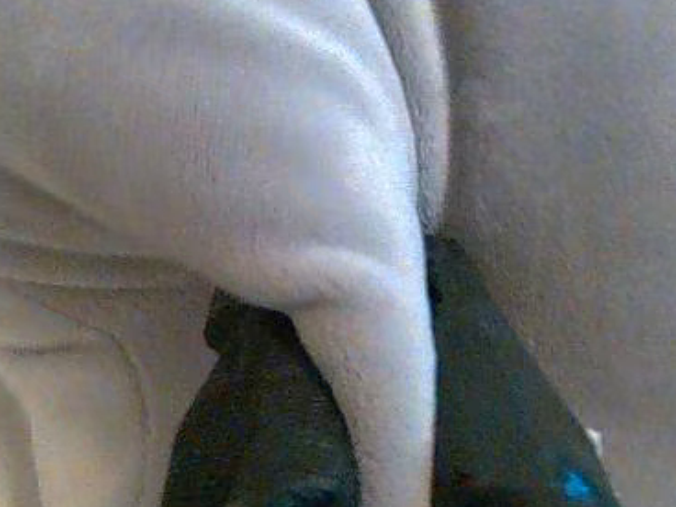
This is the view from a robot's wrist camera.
Query: nearer the camera? the spot at 210,263 or the spot at 482,223
(A) the spot at 210,263 (B) the spot at 482,223
Result: A
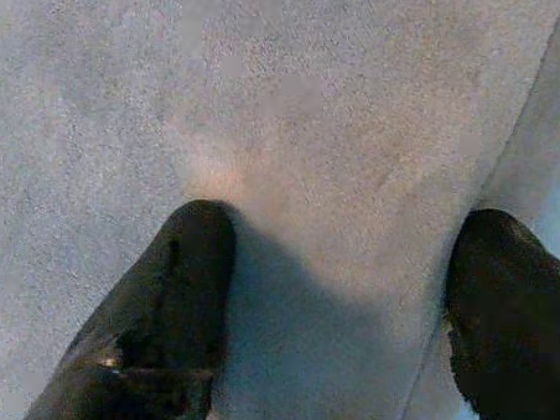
Query: nearer the camera? the spot at 19,63 or the spot at 341,187
(A) the spot at 19,63 (B) the spot at 341,187
Result: B
